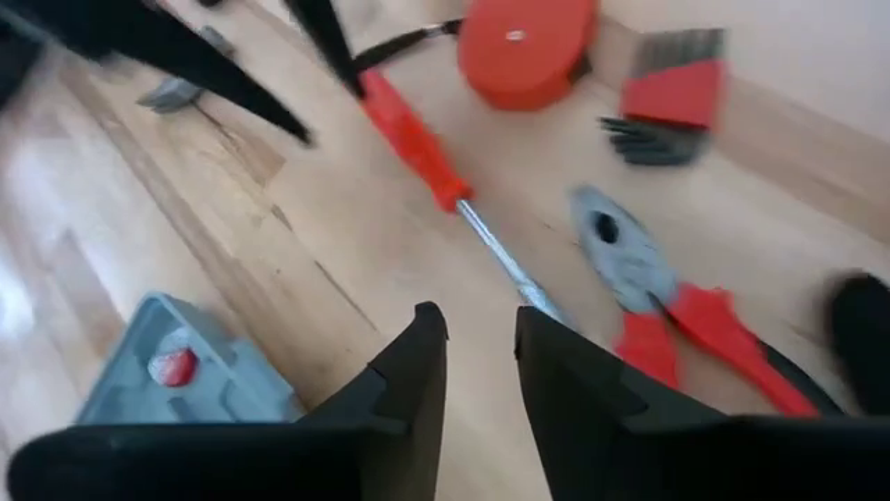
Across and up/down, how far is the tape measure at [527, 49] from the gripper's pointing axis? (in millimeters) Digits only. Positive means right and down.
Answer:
(+27, -69)
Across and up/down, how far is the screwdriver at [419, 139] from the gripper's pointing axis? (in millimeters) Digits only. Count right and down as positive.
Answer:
(-21, -31)
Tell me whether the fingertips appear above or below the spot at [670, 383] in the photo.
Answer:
above
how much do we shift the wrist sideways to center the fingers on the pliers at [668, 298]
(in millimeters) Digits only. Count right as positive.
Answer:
+70
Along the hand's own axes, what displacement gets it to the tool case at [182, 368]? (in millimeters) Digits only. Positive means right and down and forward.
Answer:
(-153, +92, +113)
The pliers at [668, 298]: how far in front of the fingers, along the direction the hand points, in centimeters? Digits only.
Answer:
4.8
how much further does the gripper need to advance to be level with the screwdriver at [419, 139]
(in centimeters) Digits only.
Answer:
11.6
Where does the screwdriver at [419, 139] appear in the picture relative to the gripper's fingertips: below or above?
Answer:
above
